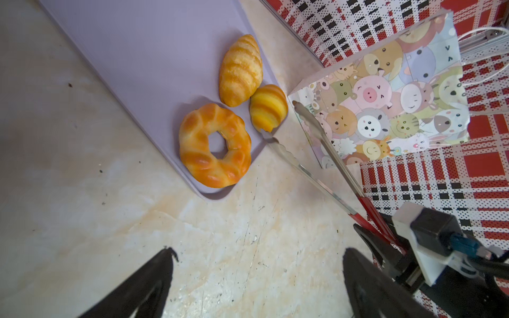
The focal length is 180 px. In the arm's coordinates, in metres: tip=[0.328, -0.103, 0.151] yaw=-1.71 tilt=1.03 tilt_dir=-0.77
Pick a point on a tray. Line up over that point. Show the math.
Tray: at (154, 47)
Going straight down, the gripper lands at: (162, 238)
Offset right in the picture ~ -0.042 m
Offset up in the picture ~ 0.204 m
Picture right, in the arm's axes = (cos(yaw), sin(yaw)) = (cos(-1.71), sin(-1.71)) = (-0.139, -0.990)
Picture up, in the arm's axes = (-sin(yaw), cos(yaw)) = (0.990, -0.139)
Move = offset right * picture right + offset up * picture up = -0.042 * (-0.139, -0.990) + 0.204 * (0.990, -0.139) = (0.208, 0.013) m
Goal = tip + move = (0.328, -0.103) + (0.208, 0.013) = (0.536, -0.090) m
Distance to move = sqrt(0.208**2 + 0.013**2) = 0.208 m
Lined up before the move (within 0.02 m)? 0.208 >= 0.02, so no
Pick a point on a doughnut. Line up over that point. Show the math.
Doughnut: at (218, 172)
Going straight down, the gripper lands at: (162, 238)
Offset right in the picture ~ 0.043 m
Offset up in the picture ~ 0.069 m
Picture right, in the arm's axes = (cos(yaw), sin(yaw)) = (cos(-1.71), sin(-1.71)) = (-0.139, -0.990)
Picture up, in the arm's axes = (-sin(yaw), cos(yaw)) = (0.990, -0.139)
Move = offset right * picture right + offset up * picture up = 0.043 * (-0.139, -0.990) + 0.069 * (0.990, -0.139) = (0.062, -0.052) m
Goal = tip + move = (0.328, -0.103) + (0.062, -0.052) = (0.390, -0.155) m
Distance to move = sqrt(0.062**2 + (-0.052)**2) = 0.081 m
Lined up before the move (within 0.02 m)? 0.081 >= 0.02, so no
